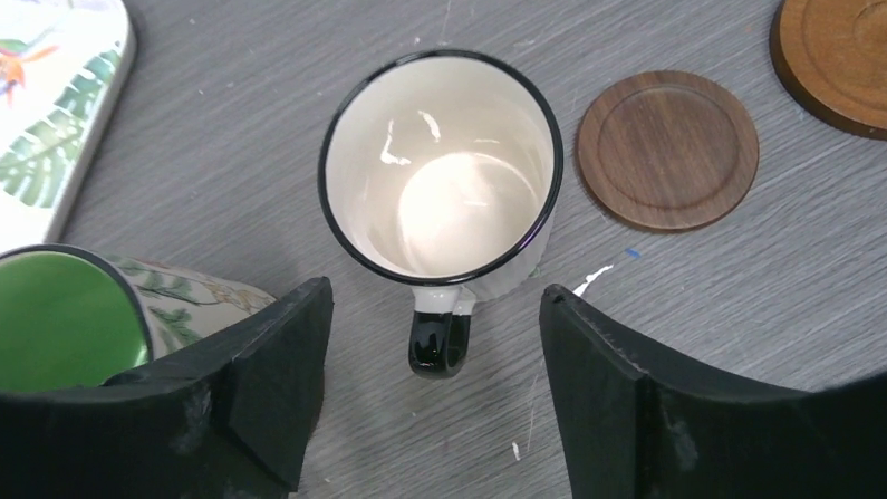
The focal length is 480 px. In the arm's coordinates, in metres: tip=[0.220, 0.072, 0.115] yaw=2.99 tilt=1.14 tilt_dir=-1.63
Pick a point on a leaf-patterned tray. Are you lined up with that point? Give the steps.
Leaf-patterned tray: at (54, 27)
Where the gripper would land, going straight down: (446, 303)
Error right in the image ≈ -0.303 m
Error up in the image ≈ 0.216 m
Image right, in the arm's axes = (cos(yaw), sin(yaw)) = (cos(2.99), sin(2.99)) = (-0.989, 0.151)
Image up, in the arm's axes = (-sin(yaw), cos(yaw)) = (-0.151, -0.989)
Move = error right * image right + error up * image up = -0.303 * (-0.989, 0.151) + 0.216 * (-0.151, -0.989) = (0.267, -0.259) m
Target = tip + move = (0.220, 0.072) + (0.267, -0.259) = (0.487, -0.187) m
Distance to move = sqrt(0.267^2 + (-0.259)^2) = 0.372 m
Lined up (within 0.02 m)? 0.372 >= 0.02, so no
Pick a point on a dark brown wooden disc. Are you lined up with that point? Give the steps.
Dark brown wooden disc: at (667, 138)
Where the gripper would land, going straight down: (446, 303)
Error right in the image ≈ 0.102 m
Error up in the image ≈ 0.092 m
Image right, in the arm's axes = (cos(yaw), sin(yaw)) = (cos(2.99), sin(2.99)) = (-0.989, 0.151)
Image up, in the arm's axes = (-sin(yaw), cos(yaw)) = (-0.151, -0.989)
Move = error right * image right + error up * image up = 0.102 * (-0.989, 0.151) + 0.092 * (-0.151, -0.989) = (-0.115, -0.076) m
Target = tip + move = (0.220, 0.072) + (-0.115, -0.076) = (0.105, -0.004) m
Distance to move = sqrt((-0.115)^2 + (-0.076)^2) = 0.138 m
Lined up (within 0.02 m)? 0.138 >= 0.02, so no
